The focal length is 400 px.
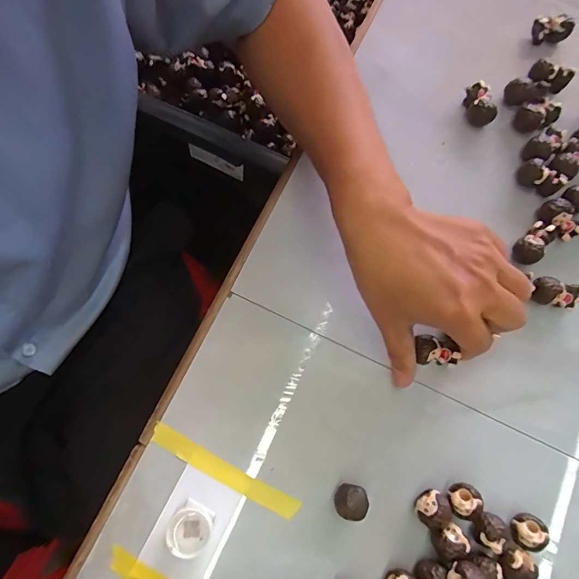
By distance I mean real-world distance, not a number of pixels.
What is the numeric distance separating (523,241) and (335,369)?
204mm

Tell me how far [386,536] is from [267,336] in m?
0.181

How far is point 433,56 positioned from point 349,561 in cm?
49.1

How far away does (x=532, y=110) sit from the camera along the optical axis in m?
0.390

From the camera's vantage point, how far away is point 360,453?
329 millimetres

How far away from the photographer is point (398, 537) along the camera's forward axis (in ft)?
1.017

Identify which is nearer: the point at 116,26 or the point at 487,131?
the point at 116,26

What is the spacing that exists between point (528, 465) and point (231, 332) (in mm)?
272

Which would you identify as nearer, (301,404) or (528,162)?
(301,404)

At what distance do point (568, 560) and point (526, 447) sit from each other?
0.086 m

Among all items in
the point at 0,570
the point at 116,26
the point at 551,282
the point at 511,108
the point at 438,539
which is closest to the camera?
the point at 116,26

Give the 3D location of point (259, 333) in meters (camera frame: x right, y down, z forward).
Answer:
(-0.026, 0.038, 0.347)

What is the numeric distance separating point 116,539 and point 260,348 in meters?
0.177

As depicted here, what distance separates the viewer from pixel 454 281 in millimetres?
269

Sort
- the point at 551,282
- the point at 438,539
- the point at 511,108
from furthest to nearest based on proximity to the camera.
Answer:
the point at 511,108 → the point at 551,282 → the point at 438,539

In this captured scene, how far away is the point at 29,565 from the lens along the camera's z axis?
1.781 ft

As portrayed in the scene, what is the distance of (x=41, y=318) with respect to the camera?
34.4 cm

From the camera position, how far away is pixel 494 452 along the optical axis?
0.336 metres

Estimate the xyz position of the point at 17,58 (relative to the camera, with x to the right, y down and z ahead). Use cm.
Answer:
(-14.7, -12.5, 21.7)

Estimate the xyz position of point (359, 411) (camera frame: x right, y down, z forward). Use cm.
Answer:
(5.9, 10.3, 33.8)

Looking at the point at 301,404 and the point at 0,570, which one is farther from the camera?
the point at 0,570

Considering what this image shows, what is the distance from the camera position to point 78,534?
421 mm

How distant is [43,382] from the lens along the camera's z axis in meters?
0.452
